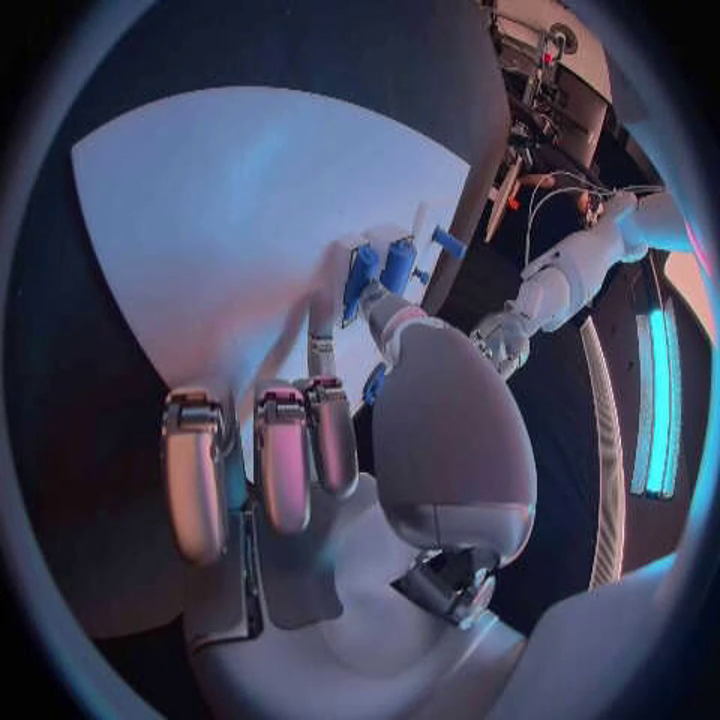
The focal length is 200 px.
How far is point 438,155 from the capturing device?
156 mm

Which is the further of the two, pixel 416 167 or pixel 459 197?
pixel 459 197

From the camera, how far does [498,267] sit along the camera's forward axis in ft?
4.918

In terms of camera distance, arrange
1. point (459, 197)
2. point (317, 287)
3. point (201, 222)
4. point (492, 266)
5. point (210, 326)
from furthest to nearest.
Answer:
point (492, 266), point (459, 197), point (317, 287), point (210, 326), point (201, 222)

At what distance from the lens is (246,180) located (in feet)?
0.207

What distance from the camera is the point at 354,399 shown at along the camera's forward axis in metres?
0.357

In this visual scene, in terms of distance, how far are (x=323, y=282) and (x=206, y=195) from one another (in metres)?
0.086

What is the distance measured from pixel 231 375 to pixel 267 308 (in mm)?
39

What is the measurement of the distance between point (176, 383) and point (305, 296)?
3.40 inches

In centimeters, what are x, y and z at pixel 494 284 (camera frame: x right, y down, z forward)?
(120.8, -52.2, 145.6)

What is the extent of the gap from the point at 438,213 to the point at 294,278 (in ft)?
0.716

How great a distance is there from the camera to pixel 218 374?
98mm

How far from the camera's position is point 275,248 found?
9.1cm

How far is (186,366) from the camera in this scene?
8.0cm

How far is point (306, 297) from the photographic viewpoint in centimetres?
12.8

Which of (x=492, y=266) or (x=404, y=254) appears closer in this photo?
(x=404, y=254)

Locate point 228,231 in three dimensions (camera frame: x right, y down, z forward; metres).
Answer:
(-0.053, -0.043, 0.069)

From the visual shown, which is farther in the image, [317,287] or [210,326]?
[317,287]

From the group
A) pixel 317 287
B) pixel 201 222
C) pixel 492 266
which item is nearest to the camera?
pixel 201 222

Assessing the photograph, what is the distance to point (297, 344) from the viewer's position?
145 millimetres

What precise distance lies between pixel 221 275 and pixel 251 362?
0.051 metres

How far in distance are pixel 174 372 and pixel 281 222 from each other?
7.9cm

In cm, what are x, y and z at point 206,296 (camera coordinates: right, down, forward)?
(-6.6, -2.3, 7.4)
